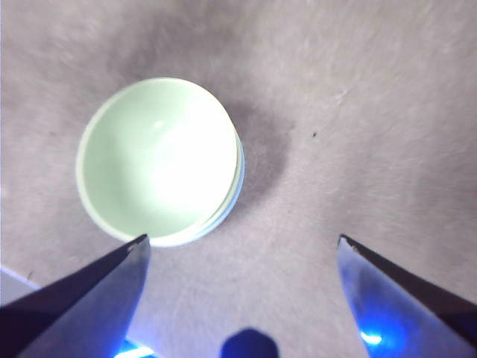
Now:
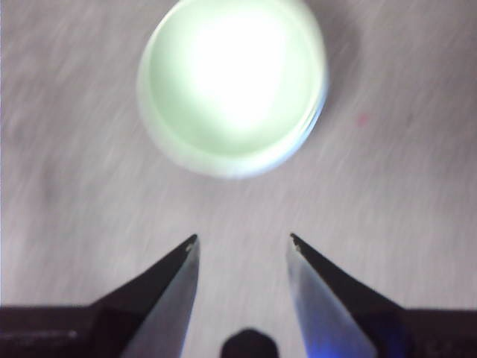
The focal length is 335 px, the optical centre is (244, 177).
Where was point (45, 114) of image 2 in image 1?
[162, 59]
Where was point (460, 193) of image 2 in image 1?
out of view
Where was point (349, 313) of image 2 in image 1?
on the gripper
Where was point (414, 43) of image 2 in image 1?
out of view
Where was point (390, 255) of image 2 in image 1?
hidden
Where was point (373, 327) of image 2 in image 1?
on the gripper
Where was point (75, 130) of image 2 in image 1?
hidden
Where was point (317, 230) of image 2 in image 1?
hidden
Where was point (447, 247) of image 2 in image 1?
out of view
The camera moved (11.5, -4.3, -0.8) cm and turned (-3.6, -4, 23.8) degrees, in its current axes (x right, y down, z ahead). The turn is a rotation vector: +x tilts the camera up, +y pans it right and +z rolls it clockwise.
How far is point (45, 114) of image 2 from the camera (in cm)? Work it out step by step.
In image 1: (162, 59)
Lens distortion: small
Corrected for the turn = (162, 59) rotated by (3.6, 4, -23.8) degrees = (140, 77)
Disparity in x = 140 - 45 = 95 px
Pixels from centre = 140 - 244 = -104 px
Depth = (focal length * move right - pixels from centre * move ahead) / disparity = (335 * 11.5 - (-104) * (-0.8)) / 95 = (3852.5 - 83.2) / 95 = 3769.3 / 95 = 39.7 cm
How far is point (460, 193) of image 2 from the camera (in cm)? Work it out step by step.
In image 1: out of view, so can't triangulate
Depth: about 26.5 cm
